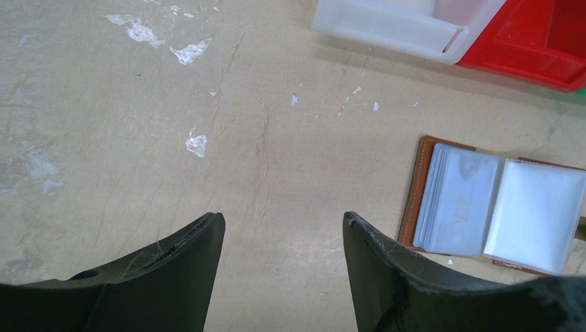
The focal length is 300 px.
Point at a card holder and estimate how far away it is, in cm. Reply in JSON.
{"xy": [458, 173], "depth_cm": 25.9}
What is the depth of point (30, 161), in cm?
21.0
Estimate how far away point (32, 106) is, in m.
0.208
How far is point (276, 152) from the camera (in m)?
0.242
